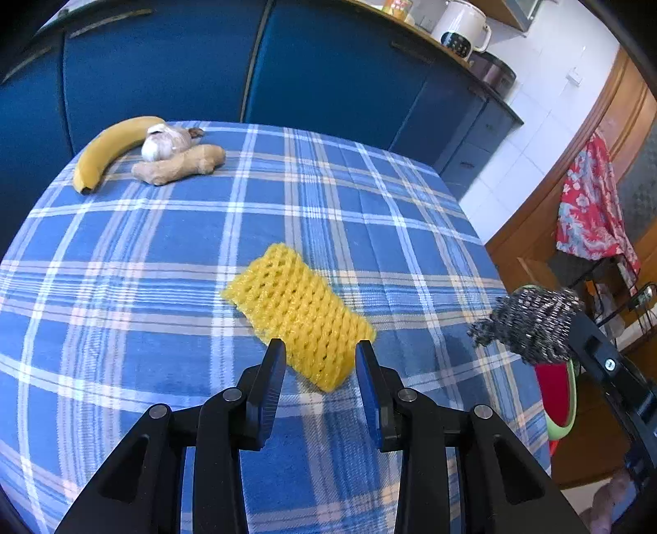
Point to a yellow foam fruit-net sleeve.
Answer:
(299, 321)

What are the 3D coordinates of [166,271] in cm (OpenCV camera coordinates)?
(-10.3, -0.6, 14.5)

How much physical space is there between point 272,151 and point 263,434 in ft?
0.888

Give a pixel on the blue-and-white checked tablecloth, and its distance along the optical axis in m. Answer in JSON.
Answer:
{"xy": [164, 255], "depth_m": 0.150}

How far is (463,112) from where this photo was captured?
66.1cm

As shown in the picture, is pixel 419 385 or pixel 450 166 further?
pixel 450 166

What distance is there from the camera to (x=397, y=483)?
4.33 inches

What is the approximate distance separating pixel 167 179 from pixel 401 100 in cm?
65.1

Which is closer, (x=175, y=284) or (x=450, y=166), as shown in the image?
(x=175, y=284)

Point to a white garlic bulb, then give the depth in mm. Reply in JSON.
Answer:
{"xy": [164, 141], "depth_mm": 179}

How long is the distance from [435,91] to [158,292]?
0.832m

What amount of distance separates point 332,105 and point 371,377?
608mm

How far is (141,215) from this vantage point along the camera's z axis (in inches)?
6.34

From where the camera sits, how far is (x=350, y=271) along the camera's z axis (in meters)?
0.189

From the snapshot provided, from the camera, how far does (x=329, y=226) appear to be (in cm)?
21.1

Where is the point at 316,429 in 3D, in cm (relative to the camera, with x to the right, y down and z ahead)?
(-0.3, 8.0, 12.0)

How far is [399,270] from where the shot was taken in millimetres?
206

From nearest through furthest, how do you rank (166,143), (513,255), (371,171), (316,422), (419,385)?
(316,422) → (419,385) → (166,143) → (371,171) → (513,255)

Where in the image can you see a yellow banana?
(110, 148)

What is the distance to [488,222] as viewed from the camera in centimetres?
115.8

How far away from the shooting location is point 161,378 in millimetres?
110
